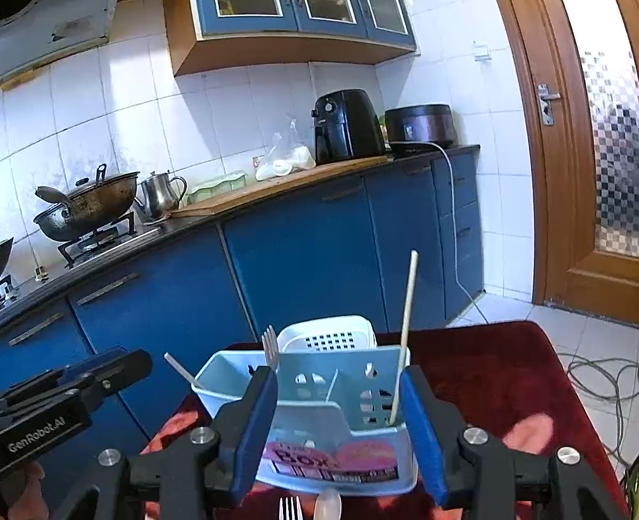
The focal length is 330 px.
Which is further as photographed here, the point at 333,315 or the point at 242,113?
the point at 242,113

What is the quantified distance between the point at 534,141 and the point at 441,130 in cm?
41.6

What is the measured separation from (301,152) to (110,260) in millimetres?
728

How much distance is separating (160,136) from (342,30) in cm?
79.9

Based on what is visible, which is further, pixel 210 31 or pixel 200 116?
pixel 200 116

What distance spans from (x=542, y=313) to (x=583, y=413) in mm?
1298

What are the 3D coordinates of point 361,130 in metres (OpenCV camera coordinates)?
(0.150, -0.486, 1.153)

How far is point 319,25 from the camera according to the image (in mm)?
1006

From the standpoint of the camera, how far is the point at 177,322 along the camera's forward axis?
676 mm

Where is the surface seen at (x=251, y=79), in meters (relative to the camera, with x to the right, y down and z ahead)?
(-0.289, -0.760, 1.209)

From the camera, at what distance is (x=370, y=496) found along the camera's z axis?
0.815 ft

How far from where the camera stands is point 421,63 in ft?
4.557

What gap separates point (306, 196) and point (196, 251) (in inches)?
12.52

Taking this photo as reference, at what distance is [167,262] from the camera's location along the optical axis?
651 mm

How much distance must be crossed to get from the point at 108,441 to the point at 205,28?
1160 mm

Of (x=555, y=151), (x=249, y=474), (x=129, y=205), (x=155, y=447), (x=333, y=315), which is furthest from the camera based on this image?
(x=555, y=151)

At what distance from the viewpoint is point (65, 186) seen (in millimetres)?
842

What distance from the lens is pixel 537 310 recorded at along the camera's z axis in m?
1.320

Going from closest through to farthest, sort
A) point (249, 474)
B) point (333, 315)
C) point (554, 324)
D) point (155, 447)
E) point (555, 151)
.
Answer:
point (249, 474), point (155, 447), point (333, 315), point (555, 151), point (554, 324)

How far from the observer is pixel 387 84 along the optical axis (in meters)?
1.594

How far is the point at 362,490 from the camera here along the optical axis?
9.96 inches

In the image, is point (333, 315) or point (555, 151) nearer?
point (333, 315)

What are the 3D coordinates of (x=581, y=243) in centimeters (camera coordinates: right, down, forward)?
(114.1, -10.2, 110.2)
